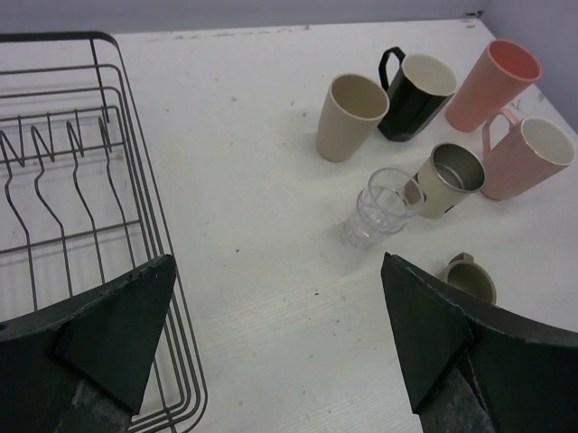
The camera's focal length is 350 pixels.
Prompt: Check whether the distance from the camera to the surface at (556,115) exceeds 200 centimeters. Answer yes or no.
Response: no

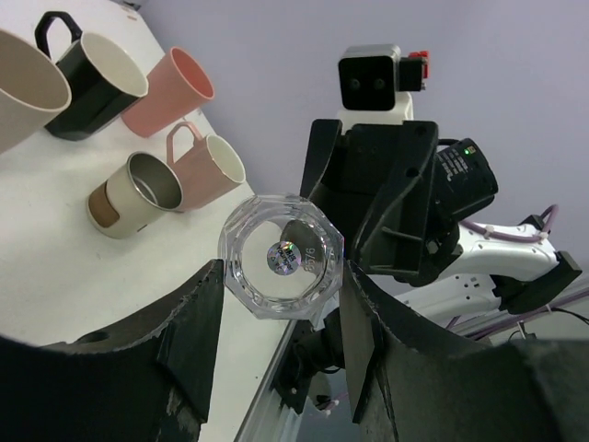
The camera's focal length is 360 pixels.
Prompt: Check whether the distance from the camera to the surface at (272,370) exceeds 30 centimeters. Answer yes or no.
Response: yes

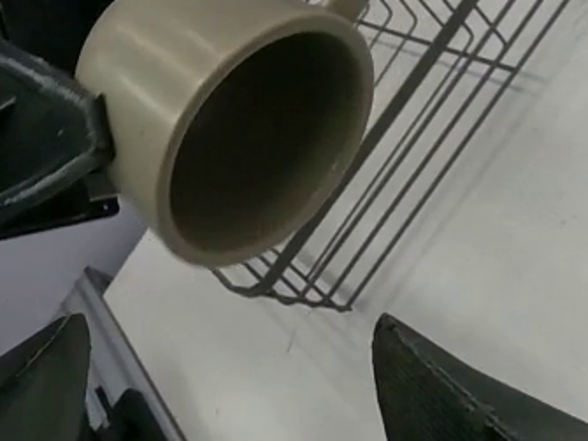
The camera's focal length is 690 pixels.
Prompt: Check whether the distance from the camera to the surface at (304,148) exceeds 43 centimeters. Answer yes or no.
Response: no

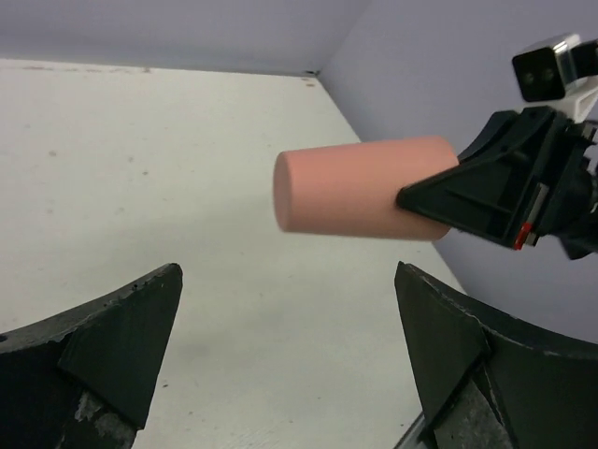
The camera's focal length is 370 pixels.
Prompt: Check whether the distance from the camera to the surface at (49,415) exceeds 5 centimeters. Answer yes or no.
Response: yes

